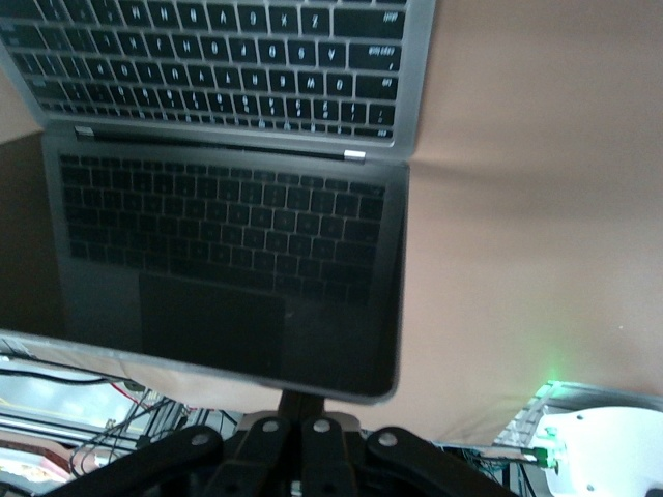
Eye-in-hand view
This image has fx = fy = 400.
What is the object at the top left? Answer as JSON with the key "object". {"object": "laptop keyboard"}
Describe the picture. An open device with a dark, reflective screen sits upside down in view on a plain beige surface, with a black gripper at the bottom edge and cables and equipment in the background.
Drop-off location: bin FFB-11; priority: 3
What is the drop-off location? Bin FFB-11
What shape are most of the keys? Most of the keys are square with rounded corners.
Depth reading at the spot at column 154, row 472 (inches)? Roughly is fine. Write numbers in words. four inches
